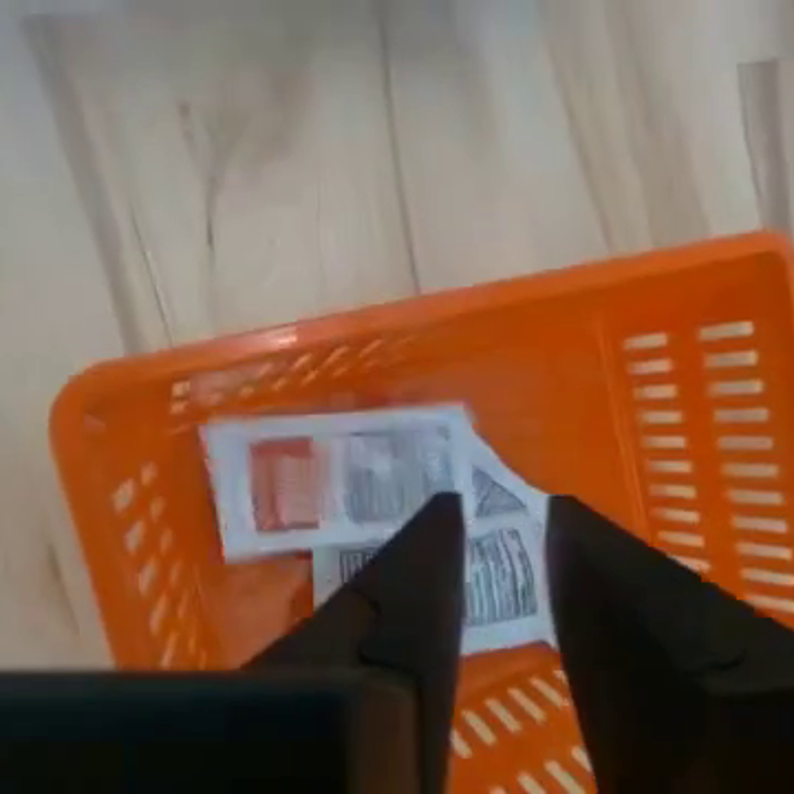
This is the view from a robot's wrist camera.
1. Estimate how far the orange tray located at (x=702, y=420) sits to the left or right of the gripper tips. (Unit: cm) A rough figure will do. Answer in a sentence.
To be in line with the orange tray located at (x=702, y=420), the fingertips should slide 6 centimetres right.
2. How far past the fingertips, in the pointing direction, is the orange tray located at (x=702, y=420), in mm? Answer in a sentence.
Along the gripper's pointing direction, the orange tray located at (x=702, y=420) lies ahead of the fingertips by 88 millimetres.
